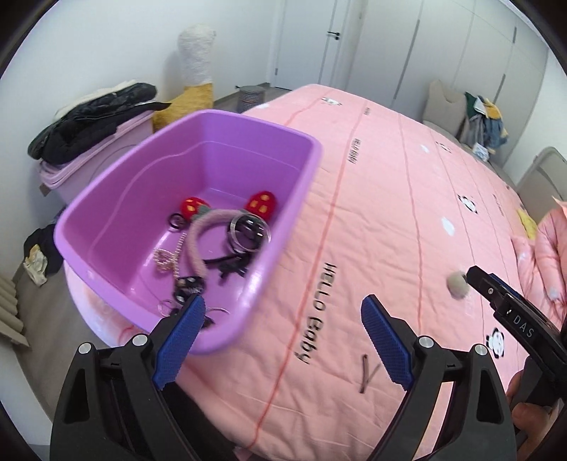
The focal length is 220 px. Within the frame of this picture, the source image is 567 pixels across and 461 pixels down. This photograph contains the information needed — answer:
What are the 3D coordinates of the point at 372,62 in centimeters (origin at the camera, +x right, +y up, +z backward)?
(87.5, 173.7, -150.8)

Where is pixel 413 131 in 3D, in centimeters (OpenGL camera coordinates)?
(77.9, 63.7, -103.2)

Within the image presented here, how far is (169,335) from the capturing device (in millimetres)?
72

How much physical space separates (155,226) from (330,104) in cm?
106.1

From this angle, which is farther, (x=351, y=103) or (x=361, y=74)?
(x=361, y=74)

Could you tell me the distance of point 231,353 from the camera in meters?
0.29

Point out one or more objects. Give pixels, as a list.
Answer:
- purple plastic bin [301, 167]
- gold chain [164, 260]
- folded pink duvet [552, 248]

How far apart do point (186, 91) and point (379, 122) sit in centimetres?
140.8

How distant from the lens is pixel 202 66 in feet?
3.73

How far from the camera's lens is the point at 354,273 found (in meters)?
0.41

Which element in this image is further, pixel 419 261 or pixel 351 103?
pixel 351 103

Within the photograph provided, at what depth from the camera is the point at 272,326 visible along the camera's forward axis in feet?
1.07

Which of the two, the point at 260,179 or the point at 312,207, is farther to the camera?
the point at 312,207

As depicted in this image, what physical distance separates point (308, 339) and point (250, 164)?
33.9 cm

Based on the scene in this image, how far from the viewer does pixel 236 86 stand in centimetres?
214.8

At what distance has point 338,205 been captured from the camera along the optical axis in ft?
1.69

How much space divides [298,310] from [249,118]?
349 mm

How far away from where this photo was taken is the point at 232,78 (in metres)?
1.99
